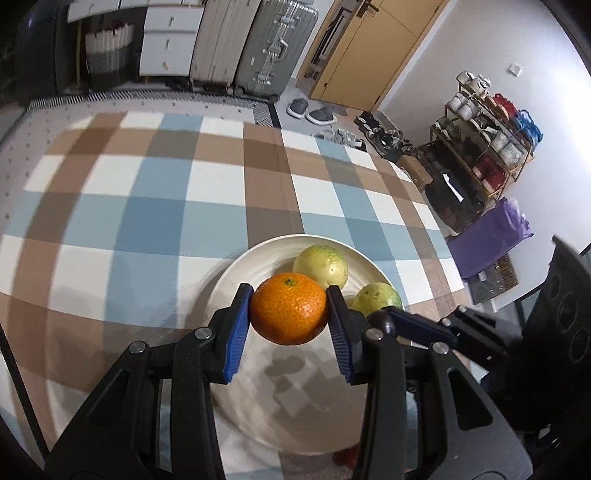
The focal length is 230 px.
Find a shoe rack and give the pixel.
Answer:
(487, 148)

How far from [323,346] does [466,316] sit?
0.126m

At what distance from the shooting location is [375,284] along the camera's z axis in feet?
0.635

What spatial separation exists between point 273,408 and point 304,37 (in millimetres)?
1581

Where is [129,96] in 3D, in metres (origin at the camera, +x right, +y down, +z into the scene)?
(-0.983, -0.834, 0.956)

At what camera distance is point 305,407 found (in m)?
0.147

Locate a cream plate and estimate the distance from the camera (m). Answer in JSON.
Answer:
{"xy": [236, 273], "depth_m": 0.174}

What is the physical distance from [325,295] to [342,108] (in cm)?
216.2

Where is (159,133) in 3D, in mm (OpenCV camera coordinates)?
(-180, -136, 257)

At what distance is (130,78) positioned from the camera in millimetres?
1010

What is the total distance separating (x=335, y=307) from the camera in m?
0.102

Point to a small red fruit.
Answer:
(346, 458)

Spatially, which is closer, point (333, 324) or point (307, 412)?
point (333, 324)

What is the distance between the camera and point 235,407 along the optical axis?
118 millimetres

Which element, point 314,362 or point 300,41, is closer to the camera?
point 314,362

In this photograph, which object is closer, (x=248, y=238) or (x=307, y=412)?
(x=307, y=412)

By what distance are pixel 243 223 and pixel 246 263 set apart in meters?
0.062

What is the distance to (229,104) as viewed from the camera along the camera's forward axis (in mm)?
1213

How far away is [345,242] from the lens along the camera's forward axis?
0.892 feet

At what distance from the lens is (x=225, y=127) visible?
314 mm
